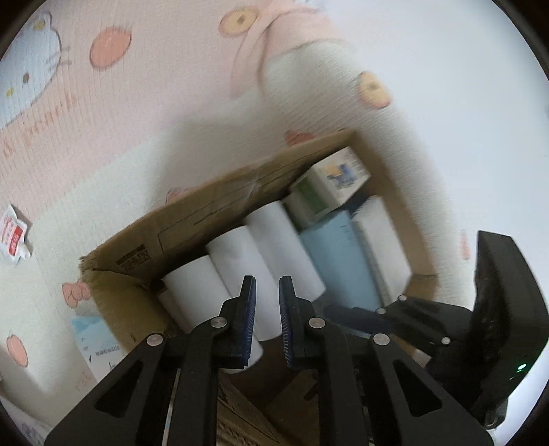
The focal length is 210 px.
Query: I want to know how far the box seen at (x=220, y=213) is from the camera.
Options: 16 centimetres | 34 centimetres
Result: 16 centimetres
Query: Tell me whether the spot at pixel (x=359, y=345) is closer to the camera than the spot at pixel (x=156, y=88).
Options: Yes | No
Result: Yes
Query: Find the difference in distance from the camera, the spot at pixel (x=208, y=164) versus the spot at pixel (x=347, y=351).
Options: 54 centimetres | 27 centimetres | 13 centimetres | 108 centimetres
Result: 27 centimetres
